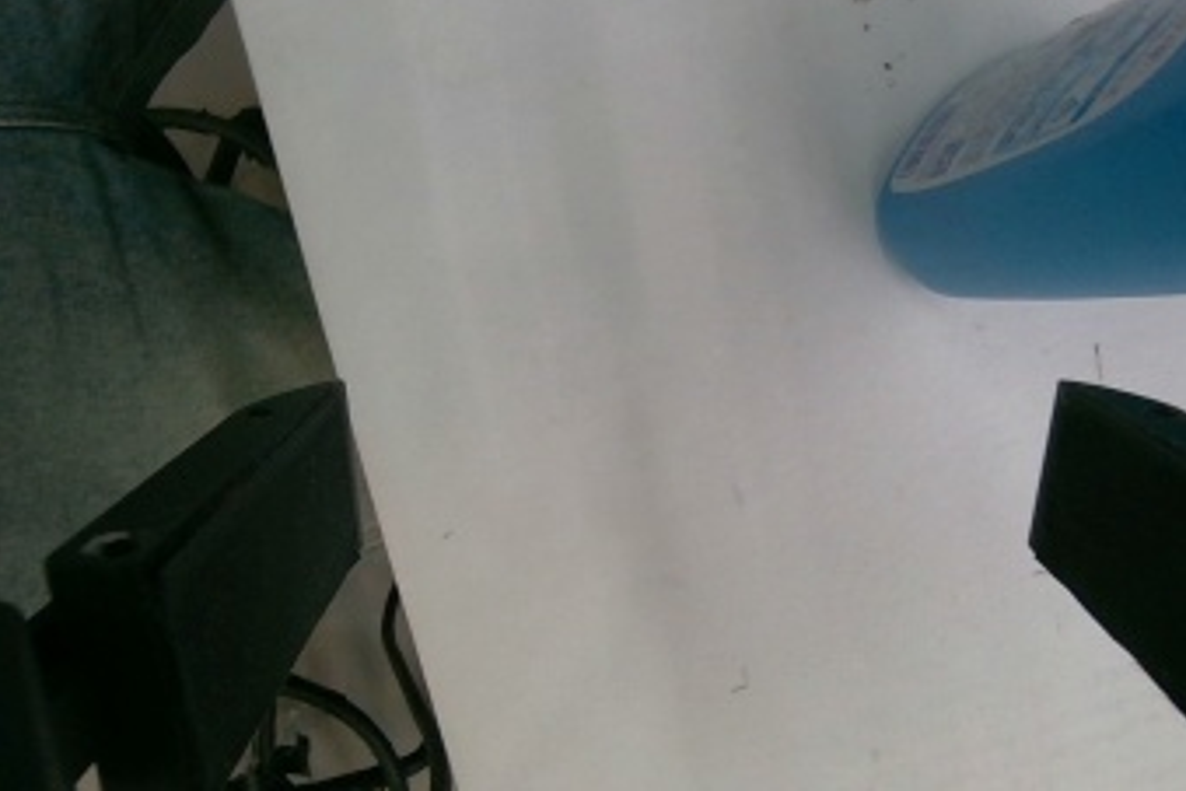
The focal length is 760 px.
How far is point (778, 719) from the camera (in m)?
0.259
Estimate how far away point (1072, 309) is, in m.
0.244
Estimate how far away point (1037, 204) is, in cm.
15.1
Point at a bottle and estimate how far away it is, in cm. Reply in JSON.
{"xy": [1145, 162], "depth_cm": 12.4}
